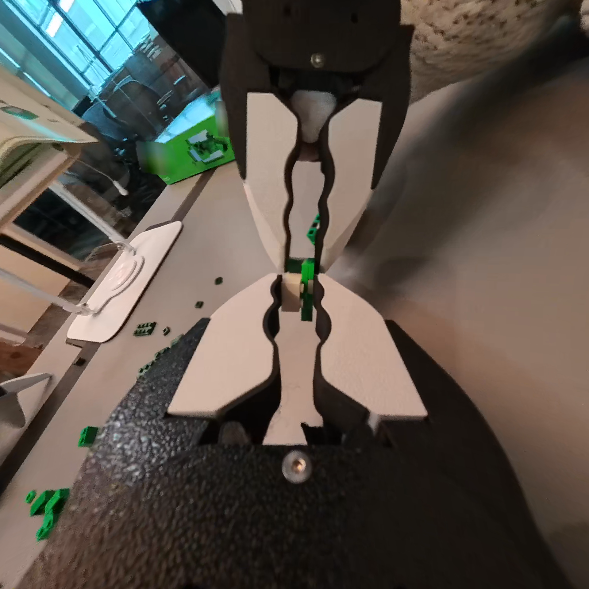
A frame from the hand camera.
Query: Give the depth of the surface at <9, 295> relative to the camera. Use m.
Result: approximately 2.62 m
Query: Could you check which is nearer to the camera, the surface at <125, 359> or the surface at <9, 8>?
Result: the surface at <125, 359>
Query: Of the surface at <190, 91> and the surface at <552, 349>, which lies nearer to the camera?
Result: the surface at <552, 349>
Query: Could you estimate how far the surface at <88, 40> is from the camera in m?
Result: approximately 4.00 m
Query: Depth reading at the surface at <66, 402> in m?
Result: approximately 0.30 m
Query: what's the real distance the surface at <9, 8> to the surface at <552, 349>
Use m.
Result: approximately 7.41 m
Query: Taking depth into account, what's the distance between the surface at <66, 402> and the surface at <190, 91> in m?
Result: approximately 4.22 m
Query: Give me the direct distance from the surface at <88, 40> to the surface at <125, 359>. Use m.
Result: approximately 6.40 m
